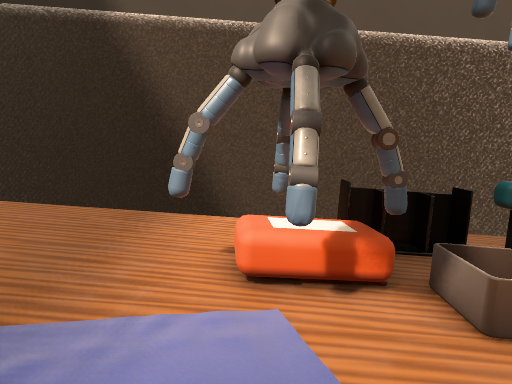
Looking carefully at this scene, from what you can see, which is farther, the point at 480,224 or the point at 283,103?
the point at 480,224

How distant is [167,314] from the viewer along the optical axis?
27.9 cm

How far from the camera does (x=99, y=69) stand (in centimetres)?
115.3

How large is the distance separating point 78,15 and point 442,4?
3.787 feet

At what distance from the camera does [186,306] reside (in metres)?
0.300

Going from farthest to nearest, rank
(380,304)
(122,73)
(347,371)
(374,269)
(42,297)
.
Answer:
1. (122,73)
2. (374,269)
3. (380,304)
4. (42,297)
5. (347,371)

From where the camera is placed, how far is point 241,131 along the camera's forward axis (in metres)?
1.175

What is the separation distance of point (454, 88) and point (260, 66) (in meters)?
1.026

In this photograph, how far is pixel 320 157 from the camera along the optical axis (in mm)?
1184

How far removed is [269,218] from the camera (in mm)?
416

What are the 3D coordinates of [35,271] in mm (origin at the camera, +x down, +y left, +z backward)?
(72, 199, -351)

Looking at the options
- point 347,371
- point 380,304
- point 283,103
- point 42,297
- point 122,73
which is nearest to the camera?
point 347,371

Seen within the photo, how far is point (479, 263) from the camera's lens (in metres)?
0.381

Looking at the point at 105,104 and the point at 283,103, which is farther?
the point at 105,104

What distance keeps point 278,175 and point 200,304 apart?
0.752 ft

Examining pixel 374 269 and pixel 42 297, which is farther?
pixel 374 269

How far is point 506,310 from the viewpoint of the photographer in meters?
0.278

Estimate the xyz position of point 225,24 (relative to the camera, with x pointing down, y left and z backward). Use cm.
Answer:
(-49.2, 9.0, -114.7)

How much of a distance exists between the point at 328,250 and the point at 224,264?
0.118 metres

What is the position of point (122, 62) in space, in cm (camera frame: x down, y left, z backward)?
(-38.2, 39.4, -115.1)

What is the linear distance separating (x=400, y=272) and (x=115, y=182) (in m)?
0.970

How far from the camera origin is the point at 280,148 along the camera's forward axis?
48.0 cm

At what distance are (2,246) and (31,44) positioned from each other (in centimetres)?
95.8
